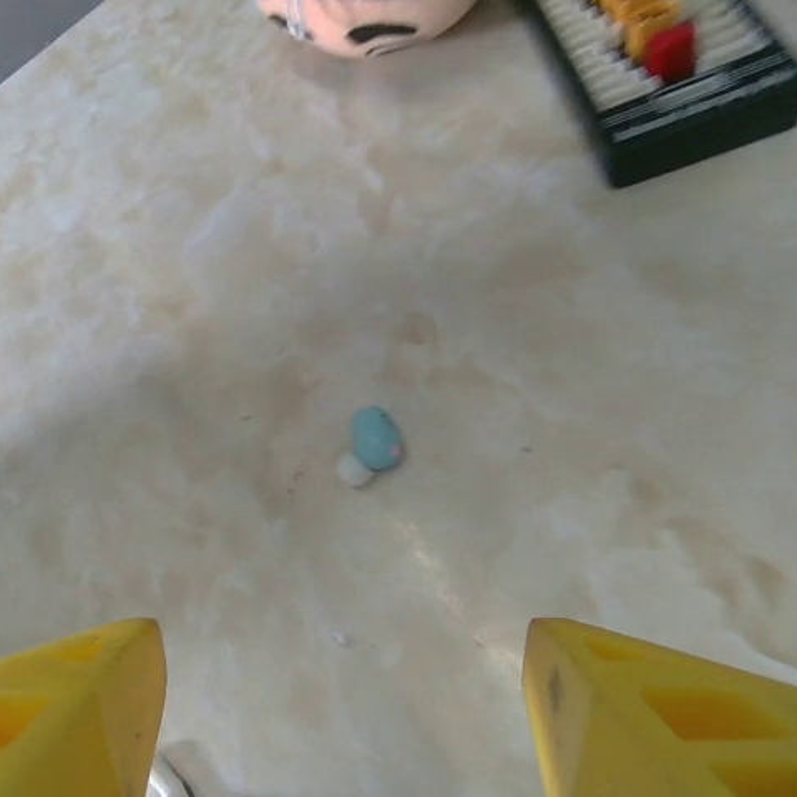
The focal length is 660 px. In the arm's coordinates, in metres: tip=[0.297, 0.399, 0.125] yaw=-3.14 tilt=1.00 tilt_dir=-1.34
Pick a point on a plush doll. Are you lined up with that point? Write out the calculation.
Plush doll: pixel (352, 29)
Where the gripper would land if lowered vertically: (471, 708)
Offset right in the image ≈ -0.016 m
Offset up in the image ≈ 0.254 m
Image right, in the arm's axes = (cos(yaw), sin(yaw)) = (cos(-3.14), sin(-3.14)) = (-1.000, -0.002)
Image up, in the arm's axes = (-sin(yaw), cos(yaw)) = (0.002, -1.000)
Move = offset right * image right + offset up * image up = -0.016 * (-1.000, -0.002) + 0.254 * (0.002, -1.000) = (0.017, -0.254) m
Goal = tip + move = (0.297, 0.399) + (0.017, -0.254) = (0.314, 0.145) m
Distance to move = sqrt(0.017^2 + (-0.254)^2) = 0.255 m
Lined up (within 0.02 m)? 0.255 >= 0.02, so no
